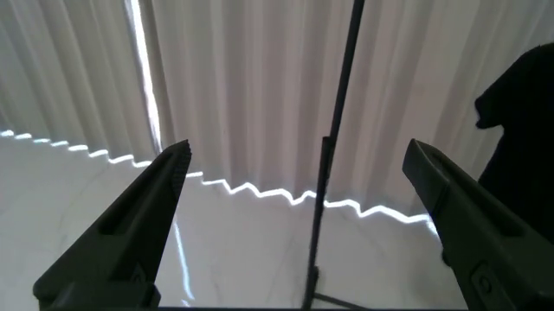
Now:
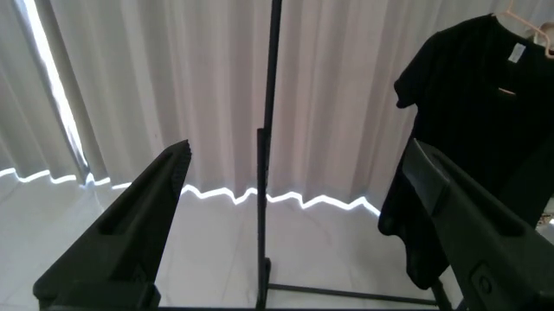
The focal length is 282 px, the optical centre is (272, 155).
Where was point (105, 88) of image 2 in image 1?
[186, 86]
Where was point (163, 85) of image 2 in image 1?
[236, 86]
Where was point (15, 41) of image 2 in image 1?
[122, 43]
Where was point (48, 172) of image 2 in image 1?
[131, 156]
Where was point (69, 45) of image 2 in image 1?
[162, 47]
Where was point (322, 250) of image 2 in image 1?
[374, 267]
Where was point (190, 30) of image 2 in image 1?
[266, 37]
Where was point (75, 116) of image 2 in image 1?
[159, 109]
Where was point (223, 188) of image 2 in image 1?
[281, 189]
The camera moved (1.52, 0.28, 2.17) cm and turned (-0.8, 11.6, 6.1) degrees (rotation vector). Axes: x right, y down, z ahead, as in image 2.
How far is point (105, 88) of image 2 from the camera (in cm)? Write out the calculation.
Same point in image 1: (186, 86)
Lens distortion: small
Without the rotation = (186, 86) rotated by (0.8, -11.6, -6.1) degrees = (110, 89)
Shift in x = 110 - 105 = 5 px, too small to triangulate
Depth by eye ~ 129.2 cm
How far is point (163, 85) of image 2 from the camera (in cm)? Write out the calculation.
Same point in image 1: (236, 86)
Lens distortion: small
Without the rotation = (236, 86) rotated by (0.8, -11.6, -6.1) degrees = (168, 86)
Shift in x = 168 - 163 = 5 px, too small to triangulate
Depth by eye ~ 127.6 cm
